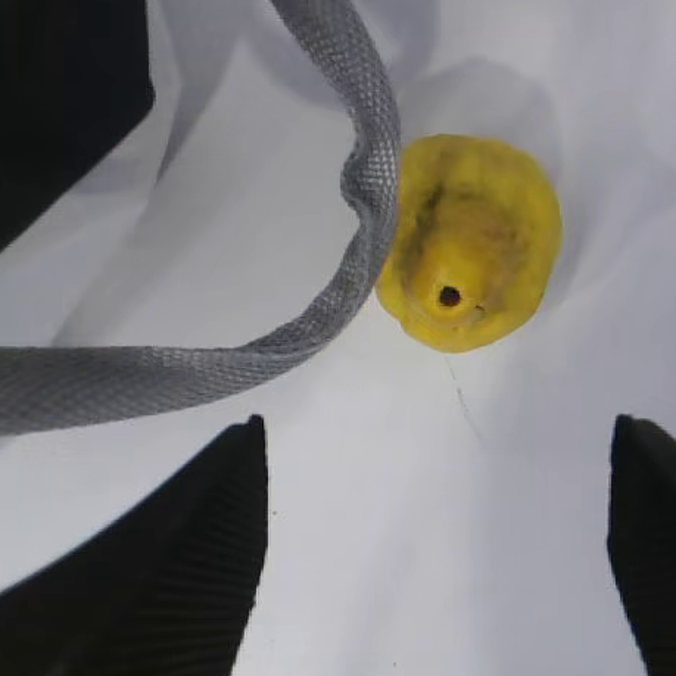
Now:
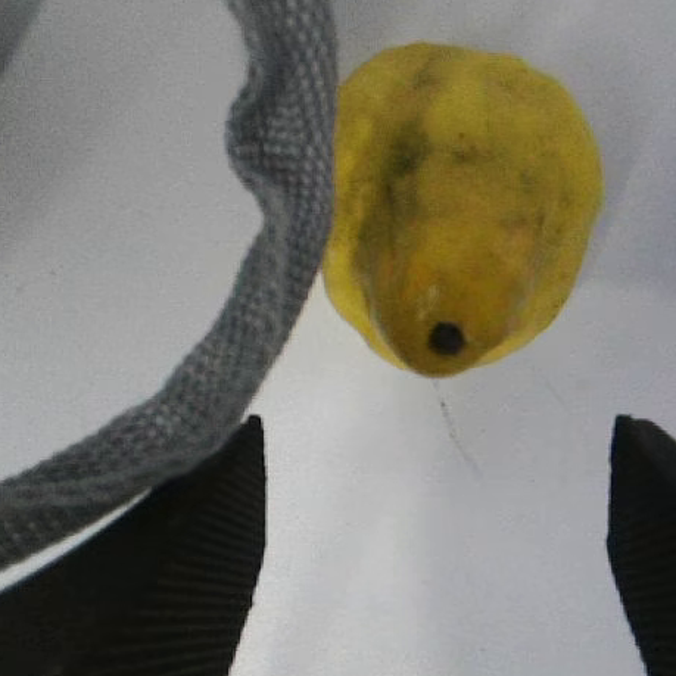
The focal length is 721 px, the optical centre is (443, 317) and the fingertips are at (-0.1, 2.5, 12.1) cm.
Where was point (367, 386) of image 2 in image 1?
[401, 371]
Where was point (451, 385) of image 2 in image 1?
[461, 362]
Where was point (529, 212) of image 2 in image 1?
[505, 230]
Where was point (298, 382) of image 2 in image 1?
[356, 365]
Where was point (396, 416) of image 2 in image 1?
[424, 396]
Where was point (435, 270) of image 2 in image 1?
[444, 257]
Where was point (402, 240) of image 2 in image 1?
[425, 243]
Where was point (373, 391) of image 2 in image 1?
[407, 375]
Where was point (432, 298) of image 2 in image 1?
[442, 271]
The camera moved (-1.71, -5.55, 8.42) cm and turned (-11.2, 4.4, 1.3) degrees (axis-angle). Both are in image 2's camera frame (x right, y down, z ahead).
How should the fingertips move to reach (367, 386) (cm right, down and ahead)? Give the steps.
In image 1: (401, 371)
Lens distortion: small
Without the rotation = (401, 371) rotated by (11.2, -4.4, -1.3) degrees = (344, 231)
Shift in y = 231 − 386 = -155 px
Pixels from centre = 231 − 317 = -86 px
Depth = (focal length × move down − pixels from centre × move ahead) / shift = (721 × (-5.55) − (-86) × 8.42) / (-155) = (-4001.55 − (-724.12)) / (-155) = -3277.43 / (-155) = 21.1 cm
Right of the camera = (x − centre x) × depth / focal length = (367 − 443) × 21.1 / 721 = -2.2 cm
Down from the camera = (y − centre y) × depth / focal length = (386 − 317) × 21.1 / 721 = 2.0 cm
Offset = (right, down, depth) − fingertips = (-2.2, 2.0, 21.1) − (-0.1, 2.5, 12.1) = (-2.1, -0.5, 9.0) cm
Between the fingers? no
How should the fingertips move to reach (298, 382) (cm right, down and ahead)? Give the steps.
In image 1: (356, 365)
Lens distortion: small
Without the rotation = (356, 365) rotated by (11.2, -4.4, -1.3) degrees = (298, 226)
Shift in y = 226 − 382 = -156 px
Pixels from centre = 226 − 317 = -91 px
Depth = (focal length × move down − pixels from centre × move ahead) / shift = (721 × (-5.55) − (-91) × 8.42) / (-156) = (-4001.55 − (-766.22)) / (-156) = -3235.33 / (-156) = 20.7 cm
Right of the camera = (x − centre x) × depth / focal length = (298 − 443) × 20.7 / 721 = -4.2 cm
Down from the camera = (y − centre y) × depth / focal length = (382 − 317) × 20.7 / 721 = 1.9 cm
Offset = (right, down, depth) − fingertips = (-4.2, 1.9, 20.7) − (-0.1, 2.5, 12.1) = (-4.1, -0.6, 8.6) cm
Between the fingers? no
